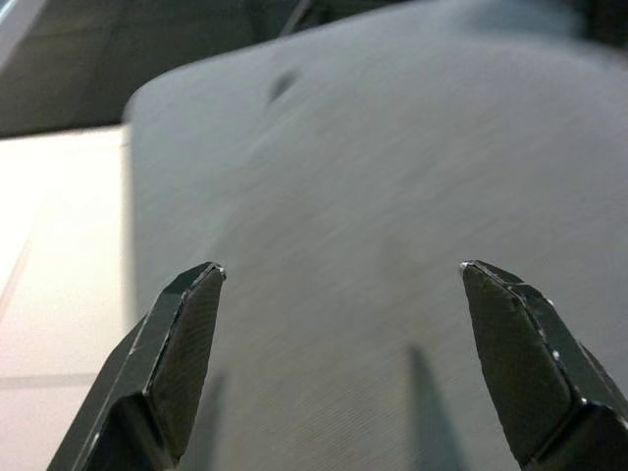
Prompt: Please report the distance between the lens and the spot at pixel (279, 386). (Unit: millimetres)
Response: 163 mm

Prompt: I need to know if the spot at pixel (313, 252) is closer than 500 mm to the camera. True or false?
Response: true

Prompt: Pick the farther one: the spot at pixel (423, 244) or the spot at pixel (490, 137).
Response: the spot at pixel (490, 137)

